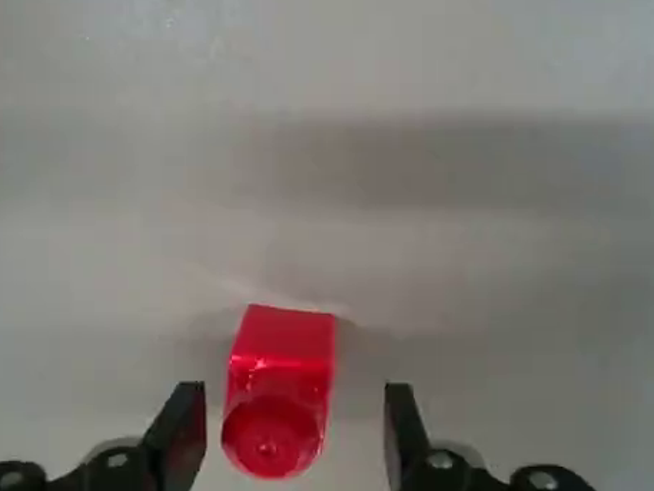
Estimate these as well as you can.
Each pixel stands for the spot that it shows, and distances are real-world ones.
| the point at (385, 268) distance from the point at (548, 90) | 77 millimetres. |
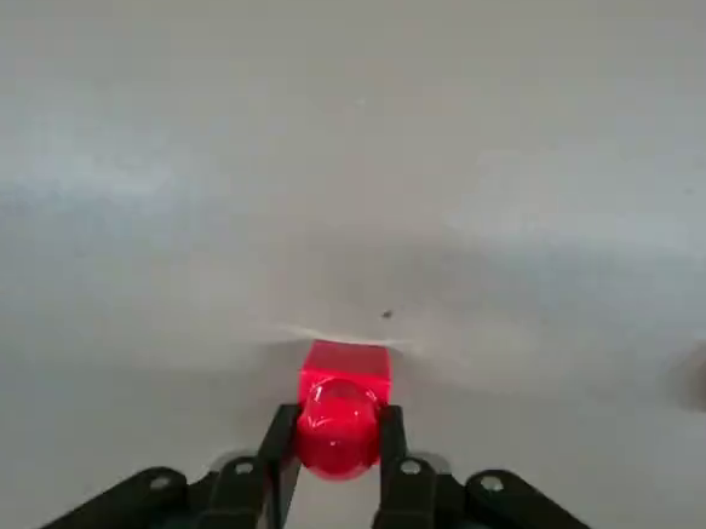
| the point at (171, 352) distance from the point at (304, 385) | 71 millimetres. |
